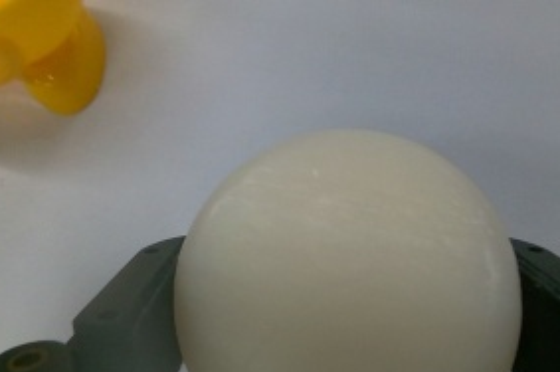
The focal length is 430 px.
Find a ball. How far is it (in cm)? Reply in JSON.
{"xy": [347, 301], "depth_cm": 6.8}
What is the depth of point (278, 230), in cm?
7.1
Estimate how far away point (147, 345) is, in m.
0.071
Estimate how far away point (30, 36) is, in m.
0.129
